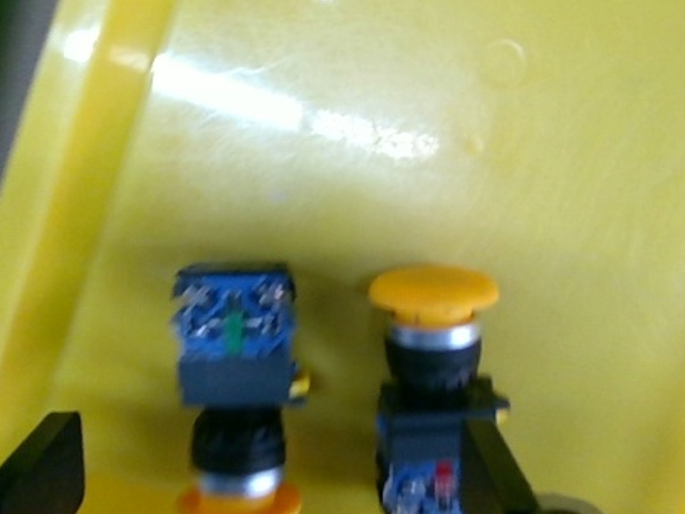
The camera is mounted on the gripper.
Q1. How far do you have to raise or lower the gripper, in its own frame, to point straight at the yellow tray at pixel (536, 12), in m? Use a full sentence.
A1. In the gripper's frame, the vertical correction needed to align with the yellow tray at pixel (536, 12) is 0.114 m up.

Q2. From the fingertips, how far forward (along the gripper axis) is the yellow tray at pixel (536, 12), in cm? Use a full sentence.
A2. Counting only the direction the gripper points, the yellow tray at pixel (536, 12) is ahead of the jaw tips by 6.3 cm.

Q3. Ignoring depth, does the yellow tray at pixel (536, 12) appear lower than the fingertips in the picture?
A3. No.

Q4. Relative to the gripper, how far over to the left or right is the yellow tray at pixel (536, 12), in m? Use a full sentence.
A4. The left/right gap between the gripper fingers and the yellow tray at pixel (536, 12) measures 0.083 m to the right.

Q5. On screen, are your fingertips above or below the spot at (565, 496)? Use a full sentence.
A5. In the 2D image, the fingertips are above the spot at (565, 496).

